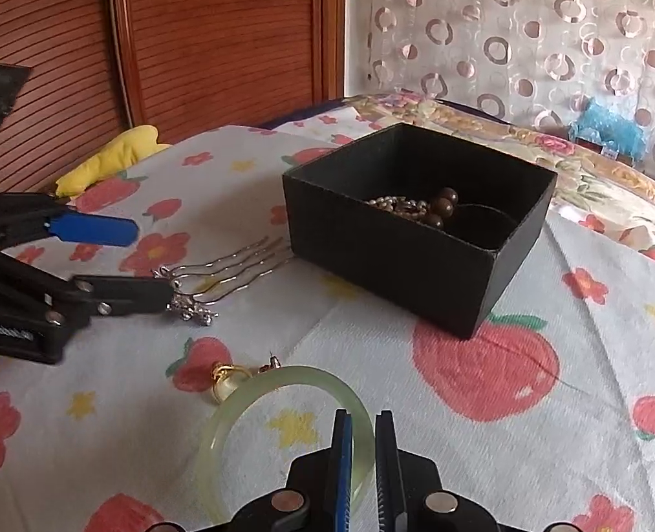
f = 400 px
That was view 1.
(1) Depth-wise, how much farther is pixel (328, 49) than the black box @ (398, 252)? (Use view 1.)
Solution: 108 centimeters.
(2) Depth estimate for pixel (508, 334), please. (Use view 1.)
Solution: 19 centimeters.
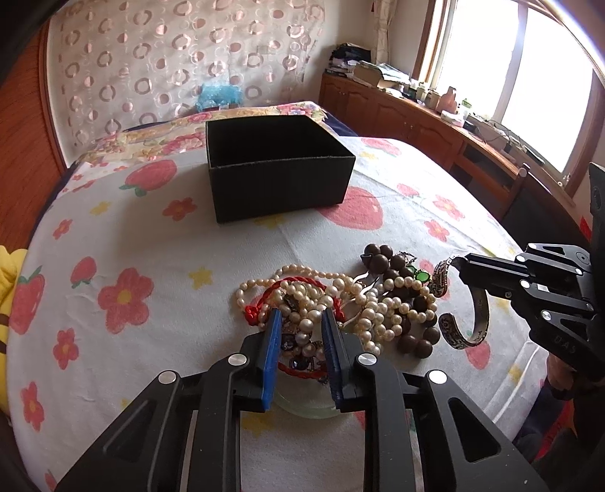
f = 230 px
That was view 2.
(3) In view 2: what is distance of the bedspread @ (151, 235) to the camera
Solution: 18 centimeters.
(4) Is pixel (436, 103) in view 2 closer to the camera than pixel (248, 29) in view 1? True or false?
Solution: False.
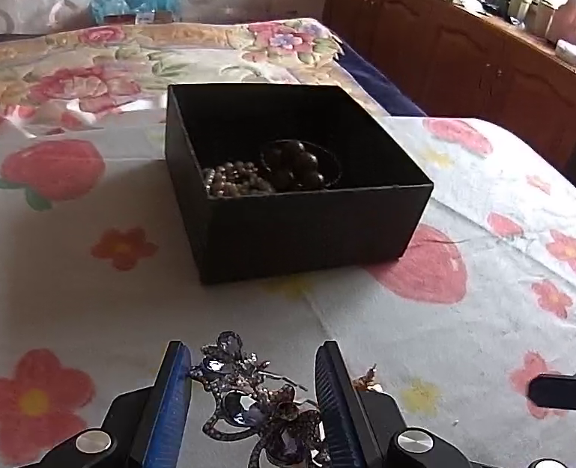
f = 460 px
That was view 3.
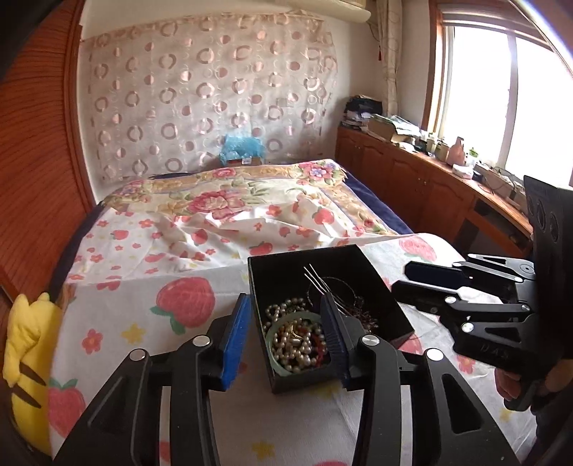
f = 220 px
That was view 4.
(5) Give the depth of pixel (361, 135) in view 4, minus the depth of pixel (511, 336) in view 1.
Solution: 150 centimeters.
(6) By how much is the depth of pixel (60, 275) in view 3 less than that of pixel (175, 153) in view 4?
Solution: 139 centimeters.
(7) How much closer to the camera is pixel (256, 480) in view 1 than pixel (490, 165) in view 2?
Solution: 73 centimeters.
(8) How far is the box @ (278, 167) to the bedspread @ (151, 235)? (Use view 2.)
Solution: 13 centimeters.
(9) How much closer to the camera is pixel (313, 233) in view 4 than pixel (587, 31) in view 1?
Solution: 63 centimeters.
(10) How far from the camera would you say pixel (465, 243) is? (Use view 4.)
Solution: 117 centimeters.
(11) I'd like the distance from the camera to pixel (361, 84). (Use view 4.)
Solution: 170 centimeters.
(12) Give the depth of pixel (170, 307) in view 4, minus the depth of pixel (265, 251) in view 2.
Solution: 4 centimeters.
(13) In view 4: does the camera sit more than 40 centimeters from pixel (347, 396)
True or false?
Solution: False.
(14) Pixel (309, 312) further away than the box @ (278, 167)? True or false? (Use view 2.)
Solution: False.
